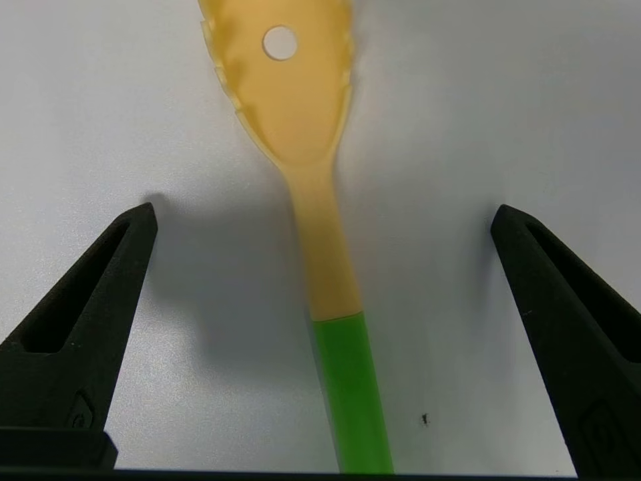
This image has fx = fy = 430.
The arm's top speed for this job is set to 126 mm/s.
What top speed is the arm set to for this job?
The arm's top speed is set to 126 mm/s.

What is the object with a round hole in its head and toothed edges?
A spaghetti server

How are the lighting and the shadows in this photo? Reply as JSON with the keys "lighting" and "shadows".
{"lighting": "dim to moderate", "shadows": "soft"}

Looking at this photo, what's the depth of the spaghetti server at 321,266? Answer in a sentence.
It's 115 mm away.

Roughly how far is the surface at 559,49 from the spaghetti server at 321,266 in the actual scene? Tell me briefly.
Just about 85 mm.

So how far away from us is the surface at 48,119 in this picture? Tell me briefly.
Roughly 112 mm.

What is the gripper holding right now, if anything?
The gripper isn't holding anything; its fingers are open on either side of a utensil.

